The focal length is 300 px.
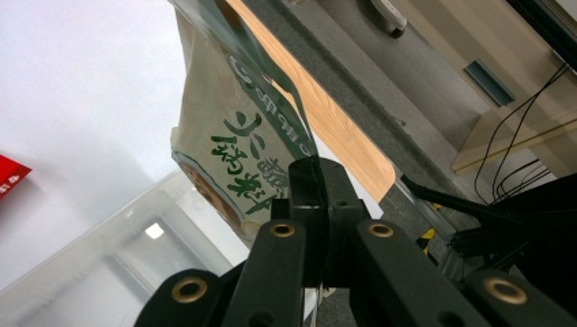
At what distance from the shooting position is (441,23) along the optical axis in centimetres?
112.4

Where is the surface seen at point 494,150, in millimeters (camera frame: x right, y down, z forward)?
(871, -57, 1230)

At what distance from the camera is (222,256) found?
11.32 inches

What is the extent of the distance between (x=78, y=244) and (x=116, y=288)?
0.195 feet

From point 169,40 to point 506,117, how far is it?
1.272m

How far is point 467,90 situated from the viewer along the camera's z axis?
1.749 metres

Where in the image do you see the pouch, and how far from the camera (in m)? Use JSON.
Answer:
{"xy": [238, 146], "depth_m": 0.150}

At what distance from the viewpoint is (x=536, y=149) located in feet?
3.708

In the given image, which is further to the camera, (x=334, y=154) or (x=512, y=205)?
(x=512, y=205)

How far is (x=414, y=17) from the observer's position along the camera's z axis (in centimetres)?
117.2

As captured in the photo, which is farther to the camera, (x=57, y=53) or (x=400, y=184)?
(x=400, y=184)

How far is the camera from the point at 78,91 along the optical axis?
0.296m

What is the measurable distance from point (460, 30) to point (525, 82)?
296 millimetres

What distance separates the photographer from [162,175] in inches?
11.66

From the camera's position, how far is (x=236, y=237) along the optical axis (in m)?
0.300

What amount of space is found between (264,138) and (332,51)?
1420 millimetres

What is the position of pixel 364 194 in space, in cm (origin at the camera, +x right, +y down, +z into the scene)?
(10.1, 4.0, 39.0)

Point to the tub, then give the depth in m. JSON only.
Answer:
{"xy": [102, 266], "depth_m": 0.247}

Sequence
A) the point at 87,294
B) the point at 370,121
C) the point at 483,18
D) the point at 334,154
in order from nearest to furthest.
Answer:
the point at 87,294 < the point at 334,154 < the point at 483,18 < the point at 370,121
